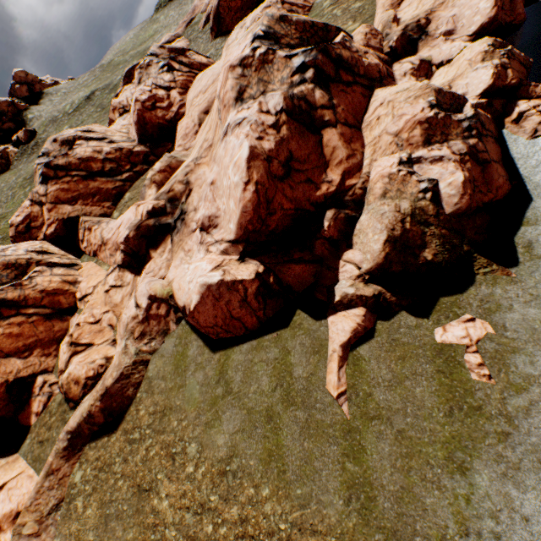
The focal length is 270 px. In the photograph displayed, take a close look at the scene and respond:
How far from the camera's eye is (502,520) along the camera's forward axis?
7215 mm

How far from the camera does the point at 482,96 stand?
1280cm

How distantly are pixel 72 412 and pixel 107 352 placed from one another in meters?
4.05

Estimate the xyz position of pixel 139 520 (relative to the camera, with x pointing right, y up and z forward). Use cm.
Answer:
(-564, -1078, 1167)

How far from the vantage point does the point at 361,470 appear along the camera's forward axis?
8.91 metres

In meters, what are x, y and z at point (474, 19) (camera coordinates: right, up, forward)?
(10.96, 13.50, 14.52)

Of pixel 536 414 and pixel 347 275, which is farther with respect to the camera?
pixel 347 275

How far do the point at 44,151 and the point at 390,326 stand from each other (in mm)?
39198

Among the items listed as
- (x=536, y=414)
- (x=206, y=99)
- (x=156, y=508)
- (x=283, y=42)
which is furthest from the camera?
(x=206, y=99)

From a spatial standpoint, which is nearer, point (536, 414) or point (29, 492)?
point (536, 414)

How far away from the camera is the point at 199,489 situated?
11062 mm

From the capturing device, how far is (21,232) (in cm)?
2786

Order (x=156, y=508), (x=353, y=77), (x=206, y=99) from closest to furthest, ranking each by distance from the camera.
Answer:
(x=156, y=508) < (x=353, y=77) < (x=206, y=99)

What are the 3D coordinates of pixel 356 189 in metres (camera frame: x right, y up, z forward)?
(3.93, 3.69, 12.38)

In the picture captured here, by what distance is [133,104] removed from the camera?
28781mm

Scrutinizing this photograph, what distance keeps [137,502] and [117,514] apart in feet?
3.95

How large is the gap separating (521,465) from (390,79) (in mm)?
18175

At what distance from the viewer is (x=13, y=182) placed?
5144cm

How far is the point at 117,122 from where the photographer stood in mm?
38875

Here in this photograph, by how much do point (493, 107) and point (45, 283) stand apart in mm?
31513

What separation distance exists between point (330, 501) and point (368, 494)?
1.29 meters

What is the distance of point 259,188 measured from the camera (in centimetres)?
1156

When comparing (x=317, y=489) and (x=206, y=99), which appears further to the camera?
(x=206, y=99)
